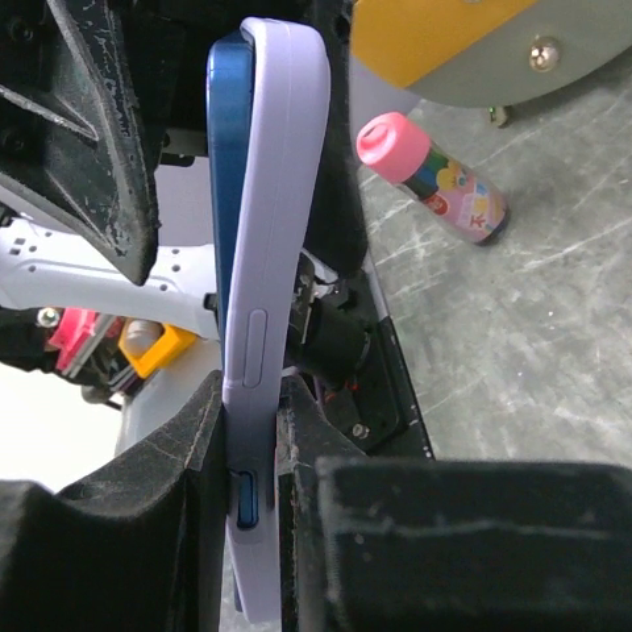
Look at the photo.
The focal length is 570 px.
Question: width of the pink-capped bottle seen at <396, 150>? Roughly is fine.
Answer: Around 4 centimetres.

